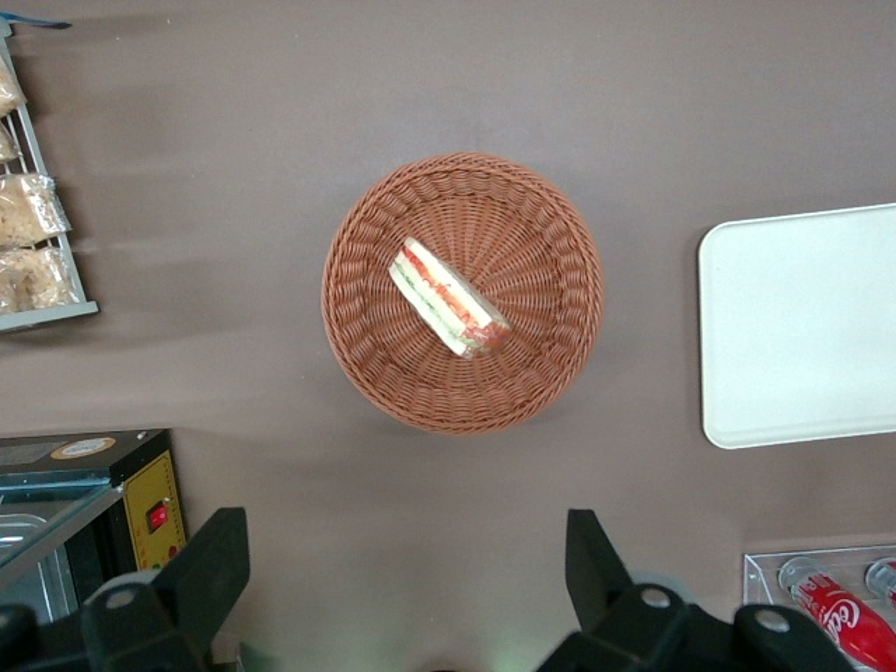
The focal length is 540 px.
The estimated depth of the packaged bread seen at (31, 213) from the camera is 55.8 centimeters.
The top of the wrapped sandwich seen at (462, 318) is 13.0 centimeters above the work surface.
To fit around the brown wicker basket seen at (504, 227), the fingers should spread 29.0 centimeters.
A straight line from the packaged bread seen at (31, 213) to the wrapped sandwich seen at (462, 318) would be 46.2 centimeters long.
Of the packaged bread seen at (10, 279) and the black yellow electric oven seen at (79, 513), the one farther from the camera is the packaged bread.
